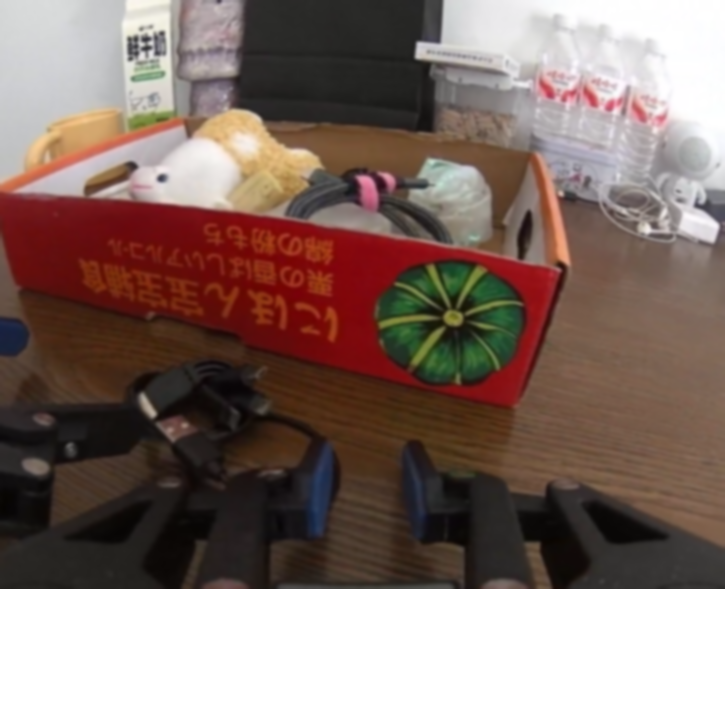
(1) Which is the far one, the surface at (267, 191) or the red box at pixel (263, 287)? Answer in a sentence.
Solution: For the surface at (267, 191) versus the red box at pixel (263, 287), the deeper object is the surface at (267, 191).
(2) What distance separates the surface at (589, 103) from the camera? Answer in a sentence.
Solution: In camera coordinates, the surface at (589, 103) has a depth of 532 mm.
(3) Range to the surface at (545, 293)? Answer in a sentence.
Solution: The camera is separated from the surface at (545, 293) by 168 mm.
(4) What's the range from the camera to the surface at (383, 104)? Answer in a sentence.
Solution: The surface at (383, 104) is at a depth of 563 mm.
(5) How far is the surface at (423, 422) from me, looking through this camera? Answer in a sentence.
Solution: From where the picture was taken, the surface at (423, 422) is about 191 mm away.
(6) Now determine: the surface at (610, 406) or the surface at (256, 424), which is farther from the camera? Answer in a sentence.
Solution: In terms of distance to the camera, between the surface at (610, 406) and the surface at (256, 424) the larger belongs to the surface at (610, 406).
